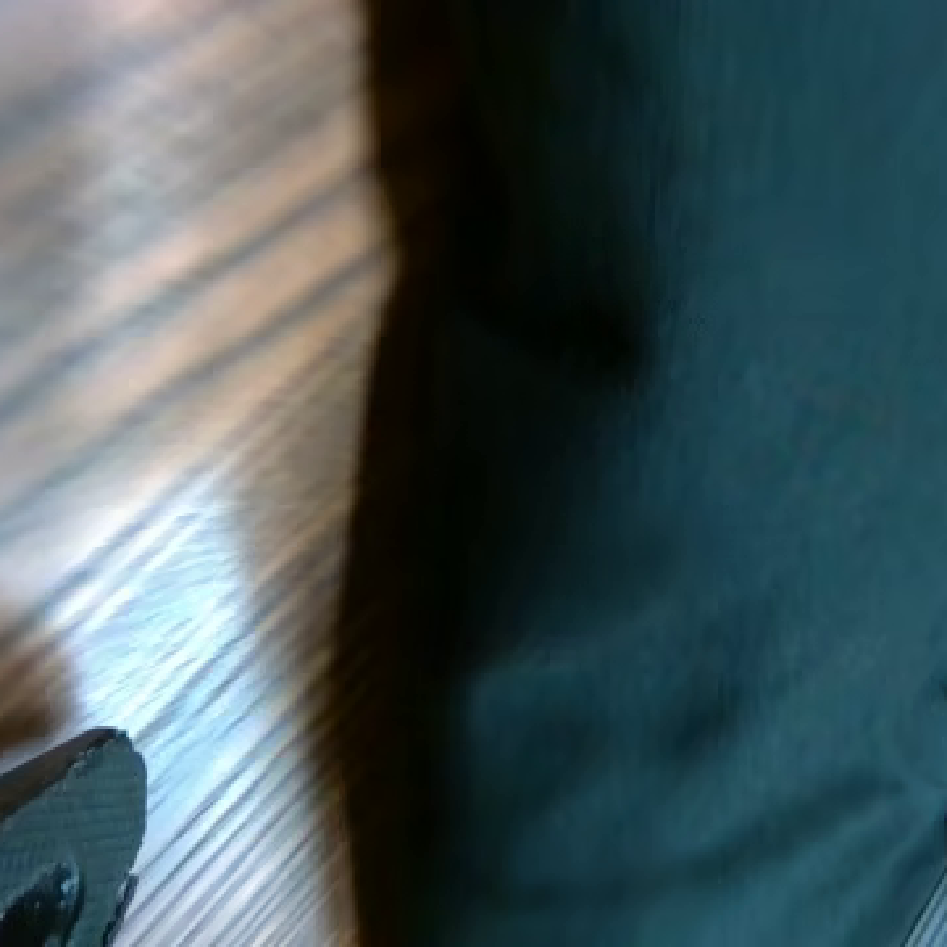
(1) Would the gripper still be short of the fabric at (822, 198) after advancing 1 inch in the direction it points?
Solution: yes
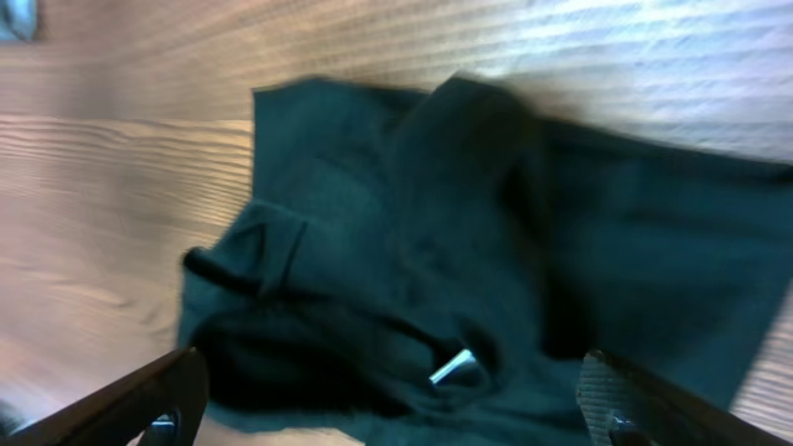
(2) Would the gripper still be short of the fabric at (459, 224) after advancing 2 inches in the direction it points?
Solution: yes
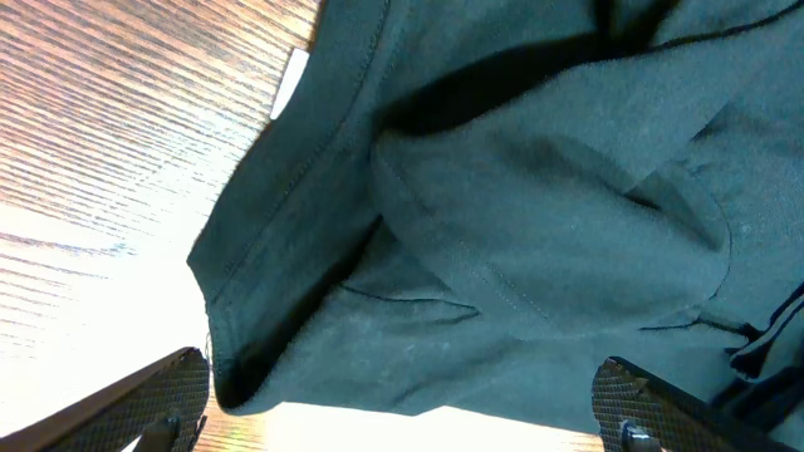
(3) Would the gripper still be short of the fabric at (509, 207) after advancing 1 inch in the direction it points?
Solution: yes
